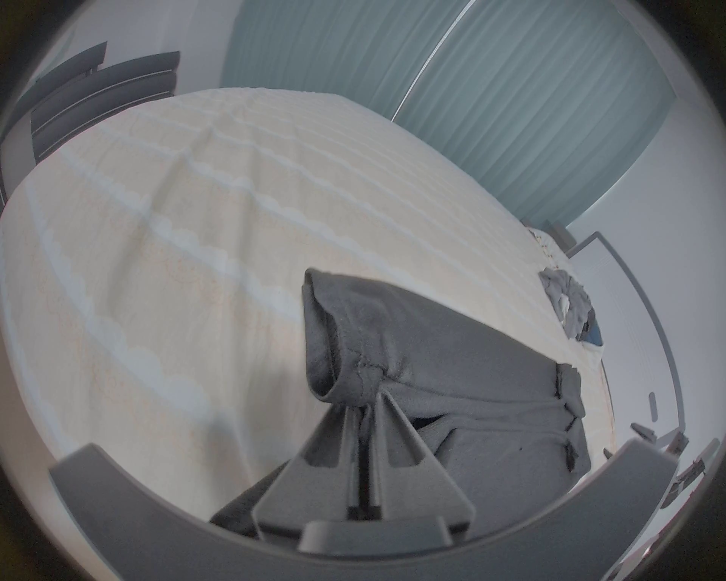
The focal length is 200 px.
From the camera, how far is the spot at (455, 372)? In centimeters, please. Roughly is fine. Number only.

15

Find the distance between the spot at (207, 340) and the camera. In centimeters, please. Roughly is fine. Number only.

8

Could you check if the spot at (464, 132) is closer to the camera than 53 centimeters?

no

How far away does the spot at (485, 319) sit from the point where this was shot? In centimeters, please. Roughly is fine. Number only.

21

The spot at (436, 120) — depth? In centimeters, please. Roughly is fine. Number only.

102

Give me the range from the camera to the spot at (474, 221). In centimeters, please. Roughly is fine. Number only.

40

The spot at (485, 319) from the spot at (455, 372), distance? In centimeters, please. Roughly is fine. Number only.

10

